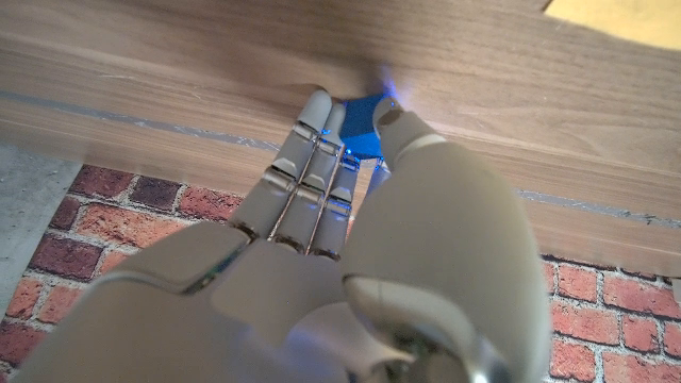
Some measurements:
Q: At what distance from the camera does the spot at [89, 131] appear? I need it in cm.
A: 28.5
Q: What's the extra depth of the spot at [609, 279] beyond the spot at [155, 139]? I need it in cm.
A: 24.0
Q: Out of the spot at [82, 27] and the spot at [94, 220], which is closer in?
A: spot at [82, 27]
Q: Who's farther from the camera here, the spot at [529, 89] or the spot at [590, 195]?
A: spot at [590, 195]
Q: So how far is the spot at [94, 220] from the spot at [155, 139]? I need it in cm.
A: 33.6
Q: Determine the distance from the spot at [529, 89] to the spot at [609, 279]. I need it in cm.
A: 65.4
